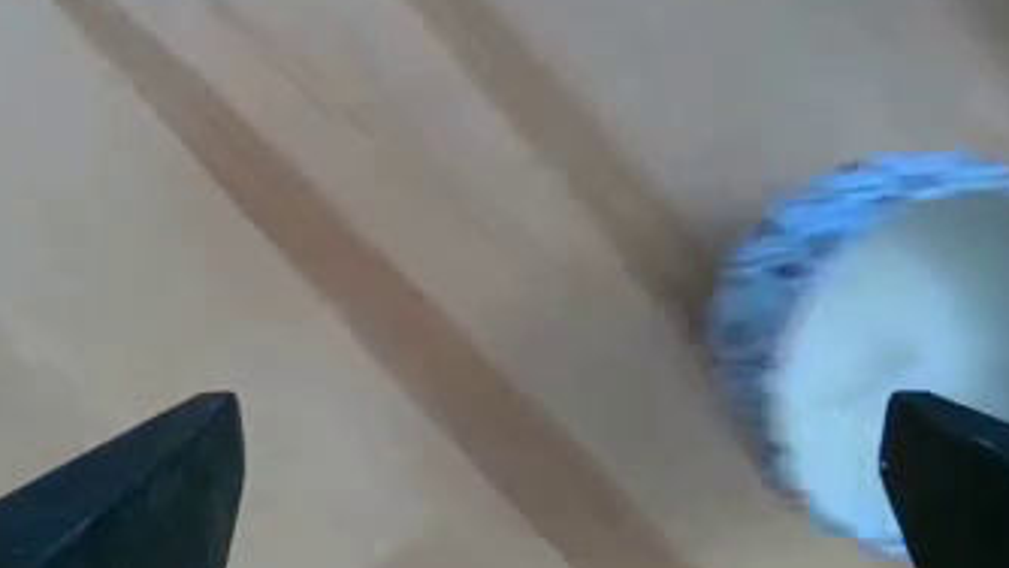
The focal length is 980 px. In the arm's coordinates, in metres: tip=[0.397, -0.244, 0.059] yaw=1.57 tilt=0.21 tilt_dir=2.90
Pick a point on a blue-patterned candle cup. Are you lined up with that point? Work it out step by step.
Blue-patterned candle cup: at (931, 276)
Spot straight below the gripper: (532, 310)
Offset right in the picture ≈ 0.058 m
Offset up in the picture ≈ 0.010 m
Picture right, in the arm's axes = (cos(yaw), sin(yaw)) = (cos(1.57), sin(1.57)) = (0.001, 1.000)
Picture up, in the arm's axes = (-sin(yaw), cos(yaw)) = (-1.000, 0.001)
Move = offset right · picture right + offset up · picture up = 0.058 · (0.001, 1.000) + 0.010 · (-1.000, 0.001) = (-0.010, 0.058) m
Goal = tip + move = (0.397, -0.244) + (-0.010, 0.058) = (0.387, -0.186) m
Length of the move = √((-0.010)² + 0.058²) = 0.059 m
Lined up (within 0.02 m)? 0.059 ≥ 0.02, so no
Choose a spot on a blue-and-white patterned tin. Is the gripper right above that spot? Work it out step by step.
Blue-and-white patterned tin: at (850, 200)
Spot straight below the gripper: (532, 310)
Offset right in the picture ≈ 0.045 m
Offset up in the picture ≈ 0.021 m
Picture right, in the arm's axes = (cos(yaw), sin(yaw)) = (cos(1.57), sin(1.57)) = (0.001, 1.000)
Picture up, in the arm's axes = (-sin(yaw), cos(yaw)) = (-1.000, 0.001)
Move = offset right · picture right + offset up · picture up = 0.045 · (0.001, 1.000) + 0.021 · (-1.000, 0.001) = (-0.021, 0.045) m
Goal = tip + move = (0.397, -0.244) + (-0.021, 0.045) = (0.376, -0.199) m
Length of the move = √((-0.021)² + 0.045²) = 0.050 m
Lined up (within 0.02 m)? 0.050 ≥ 0.02, so no
